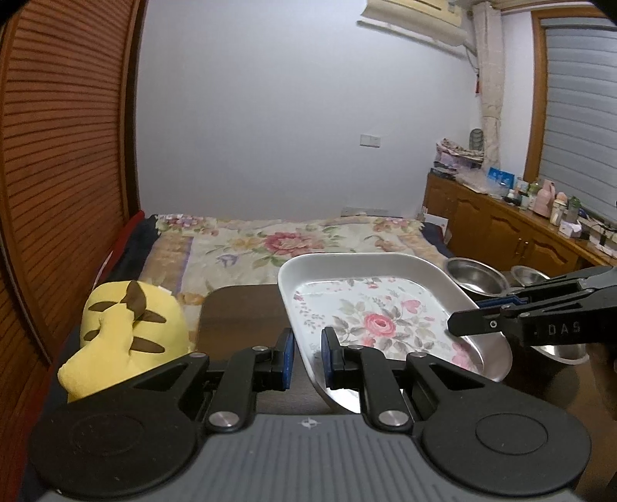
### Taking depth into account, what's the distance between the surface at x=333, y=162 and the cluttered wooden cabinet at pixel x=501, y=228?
1.34 metres

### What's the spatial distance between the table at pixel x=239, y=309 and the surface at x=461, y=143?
2.67 metres

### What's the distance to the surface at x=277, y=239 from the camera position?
1.29 metres

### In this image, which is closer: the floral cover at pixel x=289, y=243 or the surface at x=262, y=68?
the floral cover at pixel x=289, y=243

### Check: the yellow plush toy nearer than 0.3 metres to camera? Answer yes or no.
no

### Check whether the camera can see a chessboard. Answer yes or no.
no

